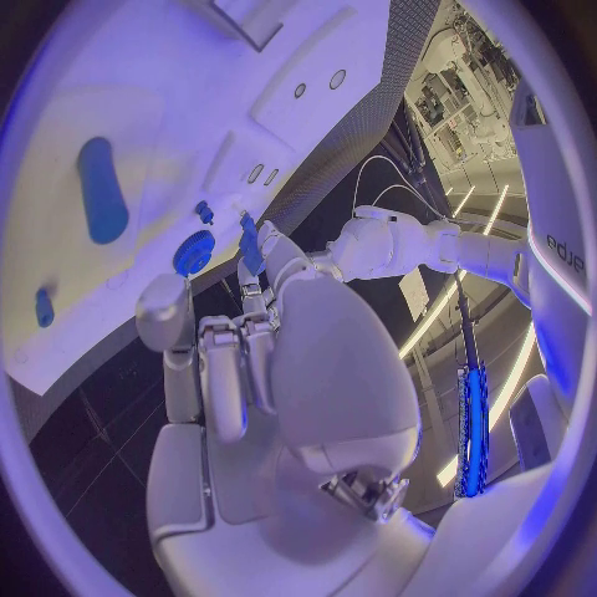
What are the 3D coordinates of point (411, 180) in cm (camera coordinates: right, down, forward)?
(47.7, -38.3, 51.6)

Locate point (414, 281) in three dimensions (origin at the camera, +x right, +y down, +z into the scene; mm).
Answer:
(864, -99, 1006)

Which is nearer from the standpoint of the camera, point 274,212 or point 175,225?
point 175,225

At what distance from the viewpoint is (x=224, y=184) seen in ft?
0.469

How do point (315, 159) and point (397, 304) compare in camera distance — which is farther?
point (397, 304)

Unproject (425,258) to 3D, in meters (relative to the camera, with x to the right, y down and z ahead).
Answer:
(0.314, -0.078, 0.319)

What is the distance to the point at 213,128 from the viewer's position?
3.53 inches

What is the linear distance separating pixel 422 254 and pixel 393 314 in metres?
0.880

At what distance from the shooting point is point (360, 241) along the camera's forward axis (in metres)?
0.260

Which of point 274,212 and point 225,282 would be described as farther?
point 225,282

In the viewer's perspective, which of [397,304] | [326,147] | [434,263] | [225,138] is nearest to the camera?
[225,138]

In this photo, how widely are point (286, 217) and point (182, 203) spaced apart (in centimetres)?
36.8

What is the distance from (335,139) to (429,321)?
2.467m

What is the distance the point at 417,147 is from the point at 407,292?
795mm

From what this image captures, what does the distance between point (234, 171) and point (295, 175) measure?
0.554ft

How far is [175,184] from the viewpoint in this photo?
10.3 cm

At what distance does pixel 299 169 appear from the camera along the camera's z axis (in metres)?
0.261

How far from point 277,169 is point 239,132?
9.4 centimetres

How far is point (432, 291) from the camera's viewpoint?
3.400ft

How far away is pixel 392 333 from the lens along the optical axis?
3.555ft

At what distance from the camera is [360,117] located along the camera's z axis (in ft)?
0.742

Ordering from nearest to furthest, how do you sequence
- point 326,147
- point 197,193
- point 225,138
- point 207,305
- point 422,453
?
point 225,138 < point 197,193 < point 326,147 < point 207,305 < point 422,453

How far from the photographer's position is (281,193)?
11.64 inches
